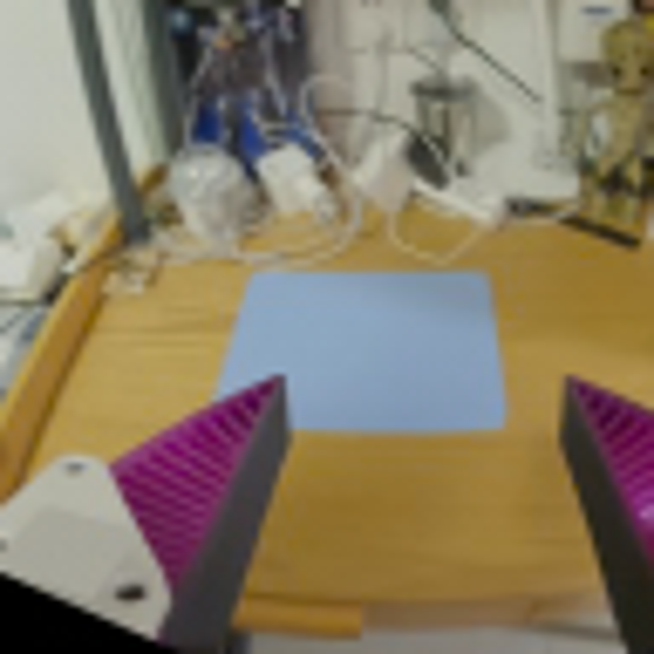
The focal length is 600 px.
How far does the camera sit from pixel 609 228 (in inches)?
26.05

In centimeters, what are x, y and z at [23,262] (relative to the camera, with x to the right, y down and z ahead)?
(-45.2, -6.5, 80.3)

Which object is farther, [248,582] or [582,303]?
[582,303]

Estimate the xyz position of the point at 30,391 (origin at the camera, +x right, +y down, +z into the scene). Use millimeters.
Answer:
(-305, 86, 560)

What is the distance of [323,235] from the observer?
0.731 metres

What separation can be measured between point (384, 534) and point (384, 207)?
0.418 m

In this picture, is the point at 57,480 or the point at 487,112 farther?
the point at 487,112

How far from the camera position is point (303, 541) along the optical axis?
1.524 feet

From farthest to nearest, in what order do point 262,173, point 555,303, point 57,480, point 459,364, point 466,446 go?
point 262,173, point 555,303, point 459,364, point 466,446, point 57,480

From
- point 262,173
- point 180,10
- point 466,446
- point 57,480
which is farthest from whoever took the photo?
point 262,173

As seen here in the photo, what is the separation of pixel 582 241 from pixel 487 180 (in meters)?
0.152

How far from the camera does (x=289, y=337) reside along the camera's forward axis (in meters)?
0.618

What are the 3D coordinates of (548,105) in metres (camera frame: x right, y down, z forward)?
(0.277, -0.270, 0.672)

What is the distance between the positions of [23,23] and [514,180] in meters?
0.780

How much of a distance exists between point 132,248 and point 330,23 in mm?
392

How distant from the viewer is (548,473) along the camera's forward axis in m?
0.470

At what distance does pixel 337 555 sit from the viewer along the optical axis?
1.483 feet

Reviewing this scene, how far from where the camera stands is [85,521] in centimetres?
9.7

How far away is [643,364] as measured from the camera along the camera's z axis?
0.523 m

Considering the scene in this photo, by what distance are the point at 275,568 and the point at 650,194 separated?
2.097ft

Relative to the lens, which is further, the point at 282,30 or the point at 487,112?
the point at 487,112

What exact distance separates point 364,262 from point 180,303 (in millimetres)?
218

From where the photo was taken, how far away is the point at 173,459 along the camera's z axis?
126 mm
